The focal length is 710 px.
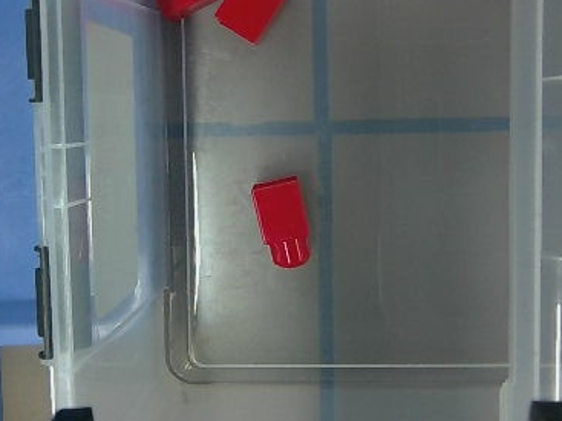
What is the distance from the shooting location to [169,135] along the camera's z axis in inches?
19.18

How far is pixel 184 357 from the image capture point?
51.0 cm

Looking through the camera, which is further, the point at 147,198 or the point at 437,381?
the point at 437,381

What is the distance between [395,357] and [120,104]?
0.264 m

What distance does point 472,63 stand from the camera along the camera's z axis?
0.481 meters

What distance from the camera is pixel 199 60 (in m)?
0.479

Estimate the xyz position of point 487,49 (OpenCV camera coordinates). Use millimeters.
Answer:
(139, -109, 479)

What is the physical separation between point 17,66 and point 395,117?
0.863 ft

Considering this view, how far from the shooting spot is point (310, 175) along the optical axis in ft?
1.614

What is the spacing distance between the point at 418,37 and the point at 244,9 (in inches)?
4.78

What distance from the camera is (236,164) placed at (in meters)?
0.490

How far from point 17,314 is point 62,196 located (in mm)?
208

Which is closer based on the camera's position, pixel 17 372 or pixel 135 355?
pixel 135 355

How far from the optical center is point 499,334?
508 millimetres

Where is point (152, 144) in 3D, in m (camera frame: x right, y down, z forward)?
(-0.084, -0.043, 0.458)

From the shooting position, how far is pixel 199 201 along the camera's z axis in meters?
0.494

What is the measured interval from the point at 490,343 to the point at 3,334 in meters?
0.336

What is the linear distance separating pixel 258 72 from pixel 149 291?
0.164m

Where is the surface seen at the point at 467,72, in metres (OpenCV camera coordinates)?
(0.126, -0.094, 0.482)

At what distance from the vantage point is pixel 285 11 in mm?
475
